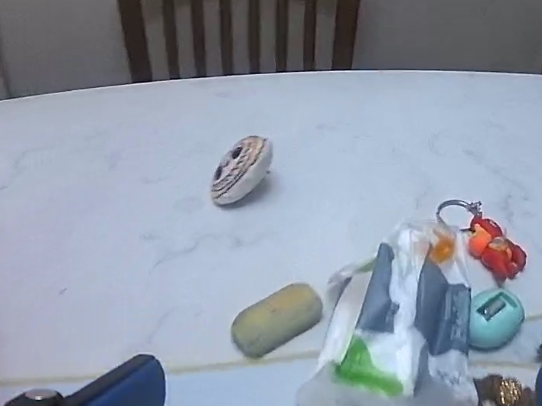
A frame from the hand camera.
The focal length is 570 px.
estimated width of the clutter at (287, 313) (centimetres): 2.6
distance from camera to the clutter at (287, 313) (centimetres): 30.5
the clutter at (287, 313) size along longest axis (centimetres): 5.4
